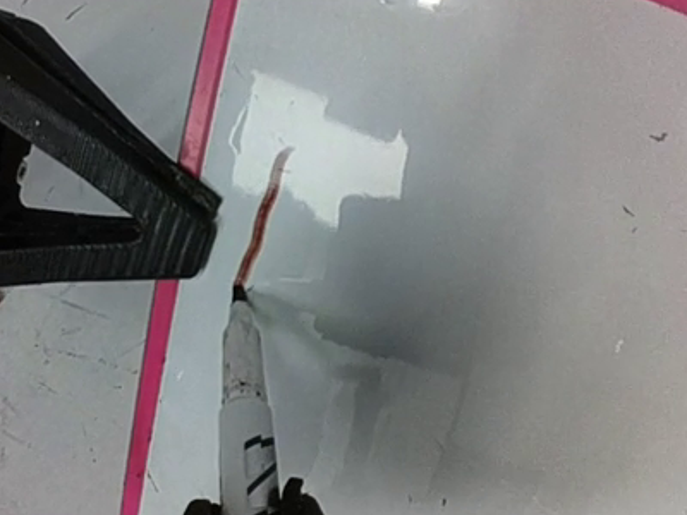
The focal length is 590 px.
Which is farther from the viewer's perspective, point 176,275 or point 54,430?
point 54,430

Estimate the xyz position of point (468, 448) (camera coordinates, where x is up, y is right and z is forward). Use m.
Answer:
(-0.048, 0.032, 0.143)

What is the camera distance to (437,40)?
112 millimetres

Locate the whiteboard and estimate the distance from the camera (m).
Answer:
(538,258), 0.124 m

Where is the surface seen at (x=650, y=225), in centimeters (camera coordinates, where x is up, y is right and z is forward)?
(0.6, 6.7, 11.7)

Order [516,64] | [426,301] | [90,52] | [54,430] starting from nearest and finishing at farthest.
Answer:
[516,64] < [426,301] < [54,430] < [90,52]

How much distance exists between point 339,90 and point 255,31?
22 mm

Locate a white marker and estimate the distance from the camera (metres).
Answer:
[244, 405], 0.106 metres

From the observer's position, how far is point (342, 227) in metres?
0.128

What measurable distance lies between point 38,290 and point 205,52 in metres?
0.264

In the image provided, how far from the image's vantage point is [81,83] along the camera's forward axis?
128mm

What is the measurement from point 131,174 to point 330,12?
2.14 inches

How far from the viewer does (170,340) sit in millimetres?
145

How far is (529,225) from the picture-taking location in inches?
4.80

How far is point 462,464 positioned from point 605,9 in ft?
0.364

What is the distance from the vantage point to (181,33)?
451mm

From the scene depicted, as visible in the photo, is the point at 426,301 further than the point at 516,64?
Yes

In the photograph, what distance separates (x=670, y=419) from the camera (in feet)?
0.437

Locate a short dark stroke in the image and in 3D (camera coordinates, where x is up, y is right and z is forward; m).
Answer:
(263,212), at (0.010, -0.018, 0.129)

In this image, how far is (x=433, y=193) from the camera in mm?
123
